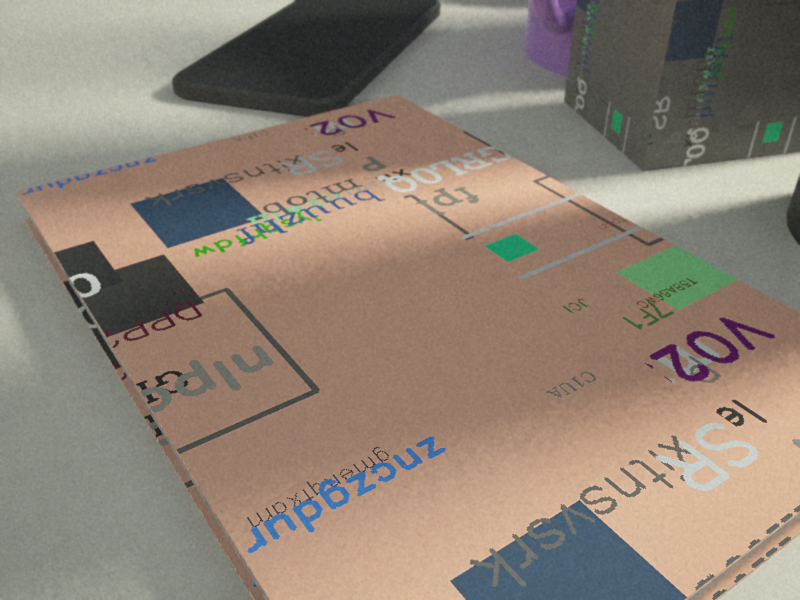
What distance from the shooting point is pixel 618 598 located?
0.129 metres

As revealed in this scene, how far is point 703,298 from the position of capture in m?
0.197

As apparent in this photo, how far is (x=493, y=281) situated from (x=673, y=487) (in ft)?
0.241

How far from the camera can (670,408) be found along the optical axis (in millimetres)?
165

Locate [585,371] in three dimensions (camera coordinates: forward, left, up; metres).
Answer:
(0.175, -0.041, -0.016)

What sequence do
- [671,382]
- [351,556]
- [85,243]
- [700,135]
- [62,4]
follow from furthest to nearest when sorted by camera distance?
[62,4] → [700,135] → [85,243] → [671,382] → [351,556]

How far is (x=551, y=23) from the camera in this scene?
0.321 m

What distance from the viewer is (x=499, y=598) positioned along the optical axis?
12.9 cm

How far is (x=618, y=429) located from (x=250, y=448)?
0.243ft

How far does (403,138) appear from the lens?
0.902 ft

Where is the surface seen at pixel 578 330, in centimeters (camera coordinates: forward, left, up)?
(18.7, -4.2, -0.7)

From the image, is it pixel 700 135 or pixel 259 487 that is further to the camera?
pixel 700 135

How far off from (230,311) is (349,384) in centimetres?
4.0

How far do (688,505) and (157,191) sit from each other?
176 millimetres

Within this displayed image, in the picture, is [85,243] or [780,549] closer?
[780,549]

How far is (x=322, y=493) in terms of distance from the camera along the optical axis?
0.146 meters

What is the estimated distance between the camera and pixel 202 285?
0.661ft
